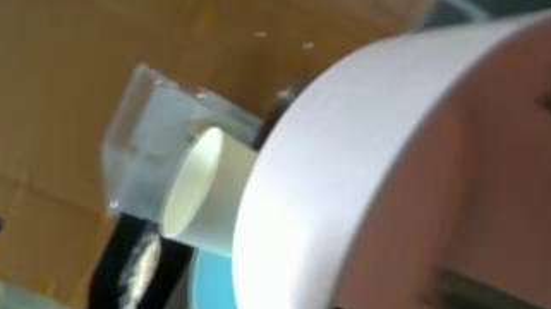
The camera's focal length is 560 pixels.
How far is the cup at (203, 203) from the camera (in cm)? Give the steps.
Actual size ~ 6.9 cm
Opposite edges: (193, 245), (222, 130)
Size in the image = sqrt((222 - 193)**2 + (245 - 130)**2) = 119 px
Depth = focal length * actual size / size in the image = 560 * 6.9 / 119 = 32.5 cm
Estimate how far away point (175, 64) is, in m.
1.06
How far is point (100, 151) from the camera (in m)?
1.08
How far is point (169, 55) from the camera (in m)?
1.06
